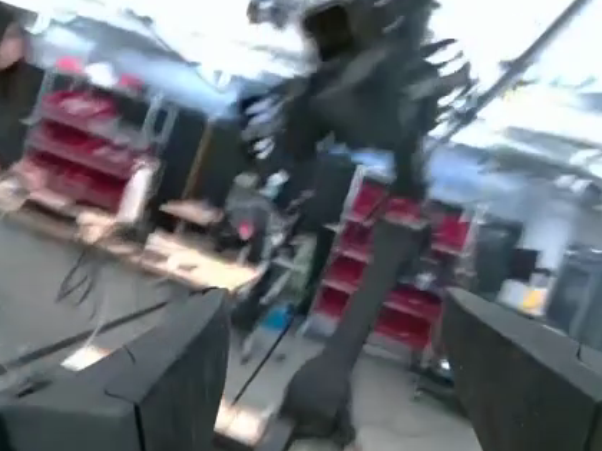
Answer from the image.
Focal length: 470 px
3D distance between pixel (26,261) and pixel (553,183):
4.66 metres.
Euclidean pixel (166,85)–pixel (443,430):
3.97 metres.
straight-line distance pixel (460,199) to pixel (268,246):
1.92 metres.
estimated depth of pixel (553,183):
4.25 metres.
pixel (123,328) distance from viewpoint:
3.13 metres.
pixel (166,85) depth from viewpoint:
4.64 metres.
pixel (460,199) observed depth:
4.33 metres.
viewer distance to pixel (443,430):
3.37 metres.
